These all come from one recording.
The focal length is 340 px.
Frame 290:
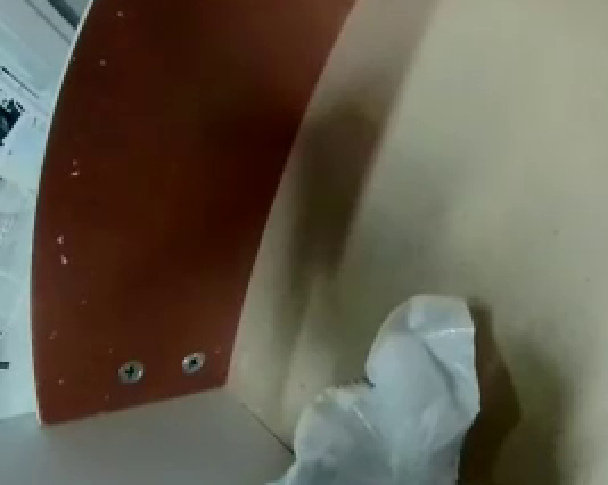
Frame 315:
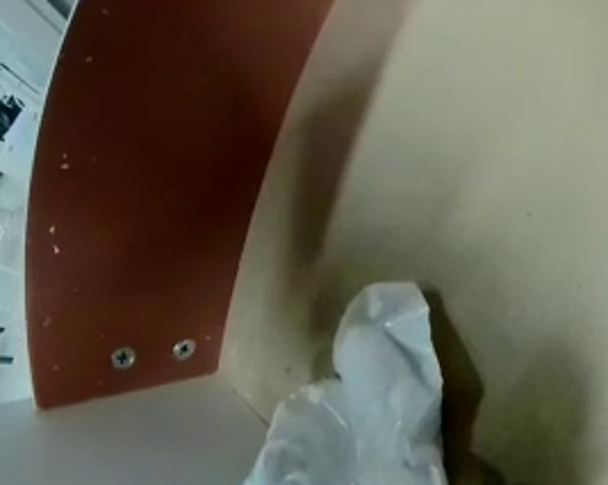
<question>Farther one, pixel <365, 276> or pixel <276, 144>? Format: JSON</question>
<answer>{"answer": "pixel <276, 144>"}</answer>
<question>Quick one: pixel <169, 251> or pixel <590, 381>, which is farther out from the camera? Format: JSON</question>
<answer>{"answer": "pixel <169, 251>"}</answer>
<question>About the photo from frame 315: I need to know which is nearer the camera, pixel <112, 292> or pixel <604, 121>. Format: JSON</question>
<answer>{"answer": "pixel <604, 121>"}</answer>
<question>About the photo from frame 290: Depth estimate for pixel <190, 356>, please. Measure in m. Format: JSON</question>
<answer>{"answer_m": 0.190}</answer>
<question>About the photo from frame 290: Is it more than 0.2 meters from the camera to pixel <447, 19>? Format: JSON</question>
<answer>{"answer": false}</answer>
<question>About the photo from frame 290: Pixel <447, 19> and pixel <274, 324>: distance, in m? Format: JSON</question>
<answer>{"answer_m": 0.168}</answer>
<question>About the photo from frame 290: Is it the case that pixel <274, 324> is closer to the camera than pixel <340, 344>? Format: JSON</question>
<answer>{"answer": false}</answer>
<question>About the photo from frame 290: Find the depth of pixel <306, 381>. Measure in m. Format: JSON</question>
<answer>{"answer_m": 0.166}</answer>
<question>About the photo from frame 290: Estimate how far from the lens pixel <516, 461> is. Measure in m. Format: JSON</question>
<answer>{"answer_m": 0.089}</answer>
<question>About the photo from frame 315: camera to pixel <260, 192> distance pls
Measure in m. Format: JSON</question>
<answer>{"answer_m": 0.194}</answer>
